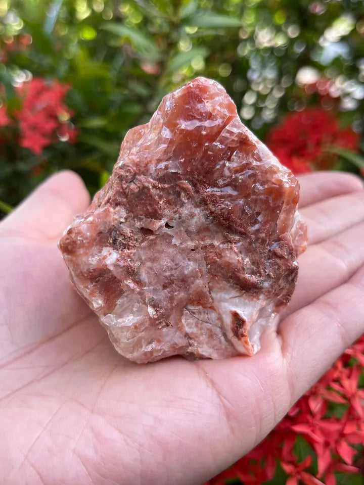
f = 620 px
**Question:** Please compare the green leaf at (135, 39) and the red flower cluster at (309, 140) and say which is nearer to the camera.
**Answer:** the green leaf

